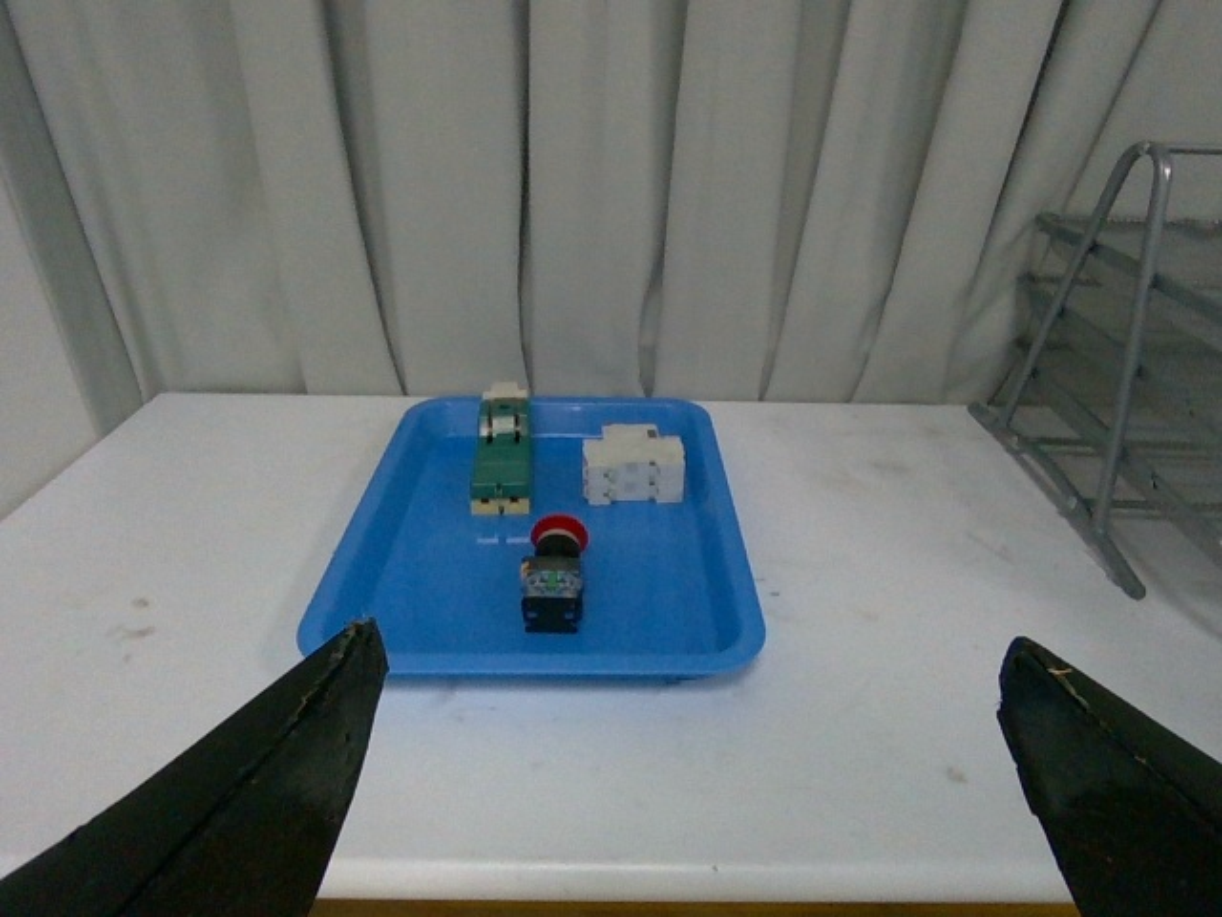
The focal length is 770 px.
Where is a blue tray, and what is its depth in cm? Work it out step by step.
Position in the image: (422, 564)
Endpoints: (343, 535), (740, 540)
Size in the image = √((740 - 343)² + (540 - 535)²) = 397 px
Real size ≈ 26.1 cm
Distance from the camera = focal length × real size / size in the image = 770 × 26.1 / 397 = 50.6 cm
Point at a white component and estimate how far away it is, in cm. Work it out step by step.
Position in the image: (634, 463)
Endpoints: (583, 464), (684, 464)
Size in the image = 684 - 583 = 101 px
Real size ≈ 7.7 cm
Distance from the camera = focal length × real size / size in the image = 770 × 7.7 / 101 = 58.7 cm
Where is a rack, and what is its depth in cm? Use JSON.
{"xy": [1142, 371], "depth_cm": 51.5}
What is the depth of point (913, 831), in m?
0.362
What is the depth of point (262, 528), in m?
0.565
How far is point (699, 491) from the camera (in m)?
0.582
